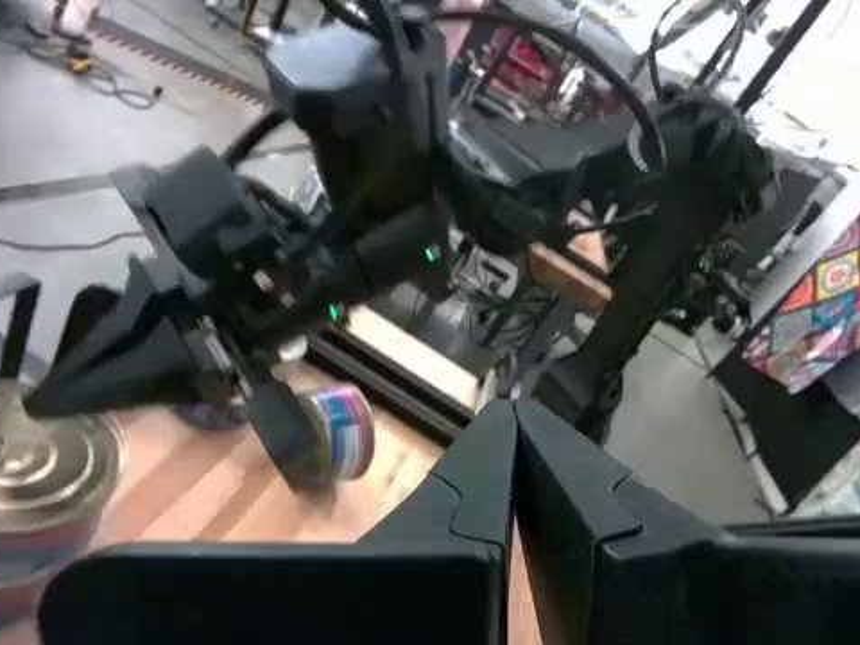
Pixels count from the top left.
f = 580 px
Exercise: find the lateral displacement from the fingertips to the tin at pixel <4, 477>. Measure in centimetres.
left by 20.8

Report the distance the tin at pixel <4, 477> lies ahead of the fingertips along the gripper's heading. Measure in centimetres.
11.3

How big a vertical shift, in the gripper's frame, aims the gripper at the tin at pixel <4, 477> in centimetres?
down by 8.9

